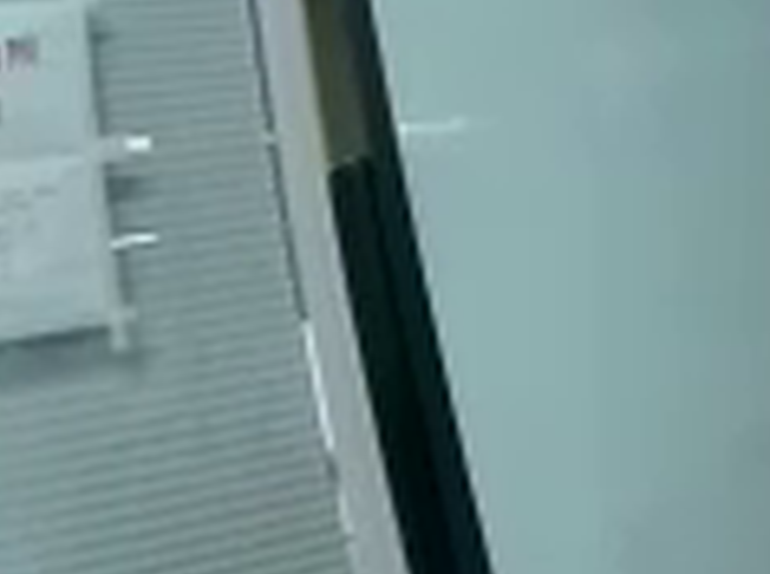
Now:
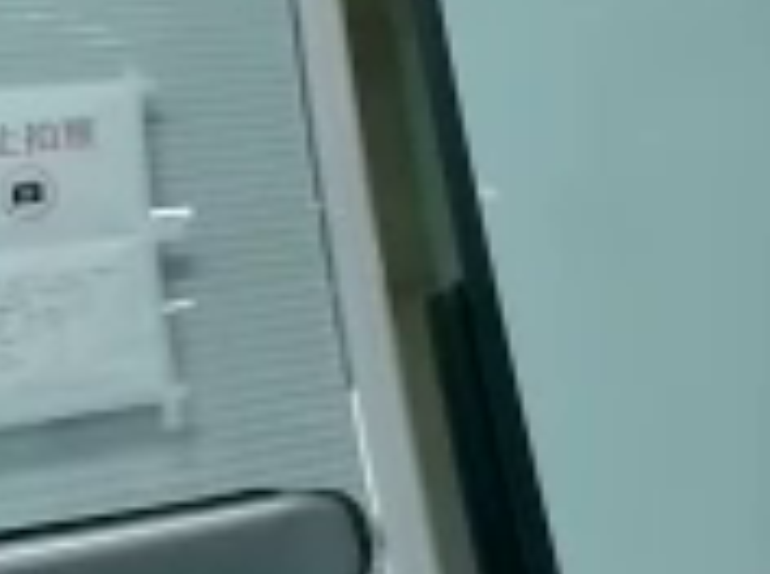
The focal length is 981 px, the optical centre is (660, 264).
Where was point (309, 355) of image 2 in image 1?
[260, 278]
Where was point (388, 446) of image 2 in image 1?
[339, 373]
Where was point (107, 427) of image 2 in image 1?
[54, 349]
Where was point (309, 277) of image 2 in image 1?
[259, 197]
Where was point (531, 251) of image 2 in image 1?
[432, 121]
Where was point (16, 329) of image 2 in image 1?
out of view
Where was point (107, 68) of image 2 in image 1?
out of view
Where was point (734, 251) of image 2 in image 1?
[622, 97]
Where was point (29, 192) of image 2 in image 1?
out of view
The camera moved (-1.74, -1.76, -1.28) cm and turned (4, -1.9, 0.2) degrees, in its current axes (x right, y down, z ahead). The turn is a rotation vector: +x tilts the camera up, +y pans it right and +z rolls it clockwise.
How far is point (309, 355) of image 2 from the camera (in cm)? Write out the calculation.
Same point in image 1: (260, 278)
Lens distortion: too large to triangulate
Estimated depth: about 127.7 cm
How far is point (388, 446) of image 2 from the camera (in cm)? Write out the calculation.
Same point in image 1: (339, 373)
Lens distortion: too large to triangulate
Estimated depth: about 128.5 cm
